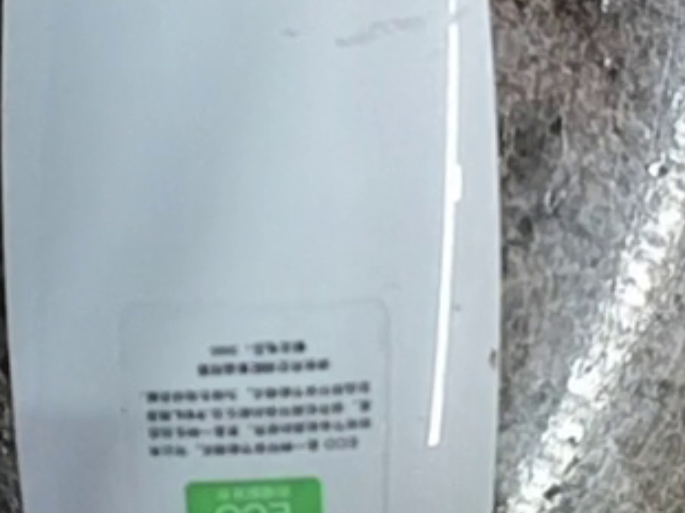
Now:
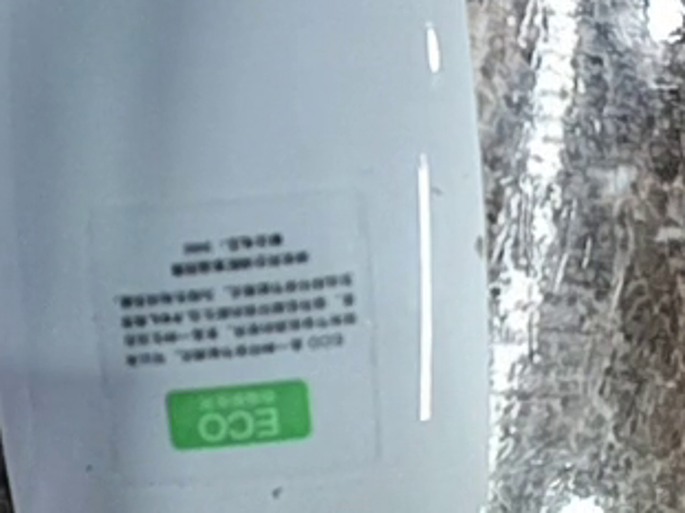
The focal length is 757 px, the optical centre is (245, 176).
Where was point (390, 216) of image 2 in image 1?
moved
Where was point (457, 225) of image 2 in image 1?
moved
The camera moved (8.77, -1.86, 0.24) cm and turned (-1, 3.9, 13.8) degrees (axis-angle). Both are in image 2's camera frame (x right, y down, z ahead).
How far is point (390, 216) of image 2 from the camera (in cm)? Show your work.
Same point in image 1: it moved, so can't triangulate
Depth by eye: about 7.5 cm
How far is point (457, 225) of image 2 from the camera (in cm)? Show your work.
Same point in image 1: it moved, so can't triangulate
Depth by eye: about 7.5 cm
